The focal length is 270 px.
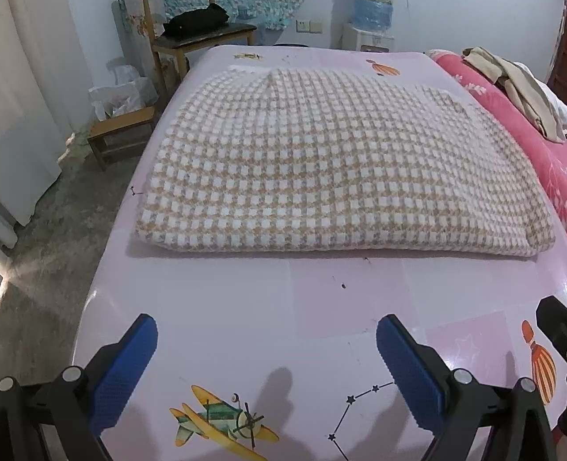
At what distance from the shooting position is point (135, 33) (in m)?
1.138

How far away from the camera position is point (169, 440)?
12.2 centimetres

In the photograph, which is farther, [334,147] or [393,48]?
[393,48]

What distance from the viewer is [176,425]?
12.9 cm

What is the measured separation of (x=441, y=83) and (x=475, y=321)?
50.9cm

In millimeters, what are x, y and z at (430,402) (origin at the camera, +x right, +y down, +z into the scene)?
(46, 51, 62)

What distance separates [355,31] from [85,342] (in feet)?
5.833

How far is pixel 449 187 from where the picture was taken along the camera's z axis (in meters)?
0.209

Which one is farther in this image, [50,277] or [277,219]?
[50,277]

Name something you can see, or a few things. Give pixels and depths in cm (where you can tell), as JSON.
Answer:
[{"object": "pink table", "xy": [306, 300], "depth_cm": 18.6}, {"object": "low stool", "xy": [121, 131]}, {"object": "wooden chair", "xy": [219, 35], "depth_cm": 89.2}]

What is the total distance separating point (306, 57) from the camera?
499mm

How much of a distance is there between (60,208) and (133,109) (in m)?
0.597

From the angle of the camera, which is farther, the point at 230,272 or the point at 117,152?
the point at 117,152

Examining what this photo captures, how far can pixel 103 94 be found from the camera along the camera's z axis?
100.2 centimetres

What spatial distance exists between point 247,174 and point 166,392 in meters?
0.181

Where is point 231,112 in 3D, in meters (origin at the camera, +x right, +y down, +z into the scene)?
(-0.053, -0.128, 0.269)

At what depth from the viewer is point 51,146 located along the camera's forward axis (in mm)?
951

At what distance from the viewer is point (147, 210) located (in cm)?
18.5
